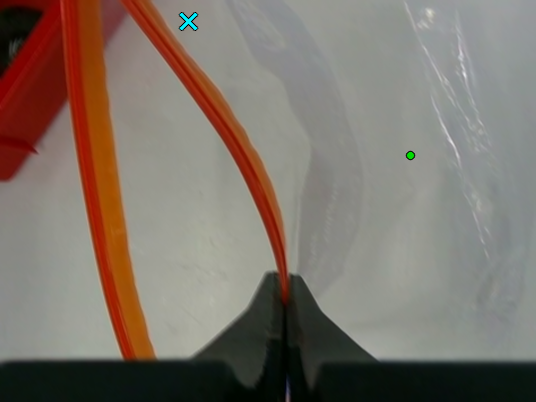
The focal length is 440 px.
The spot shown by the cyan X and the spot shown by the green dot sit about 21 cm from each other.
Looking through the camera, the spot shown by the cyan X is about 38 cm away.
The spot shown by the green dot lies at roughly 34 cm from the camera.
